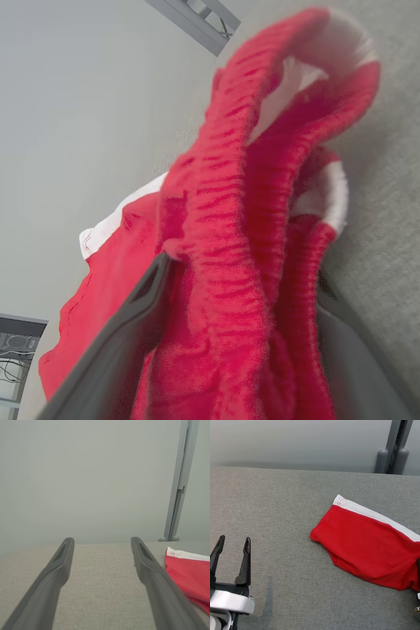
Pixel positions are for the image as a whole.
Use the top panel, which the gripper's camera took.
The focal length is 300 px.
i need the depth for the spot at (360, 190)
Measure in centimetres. The depth is 10.1 cm.
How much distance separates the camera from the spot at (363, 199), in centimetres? I'd say 9.9 cm.
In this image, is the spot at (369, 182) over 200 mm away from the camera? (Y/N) N.
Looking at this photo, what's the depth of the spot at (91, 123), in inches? The camera is 23.7 in from the spot at (91, 123).
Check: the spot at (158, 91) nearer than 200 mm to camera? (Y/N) N.
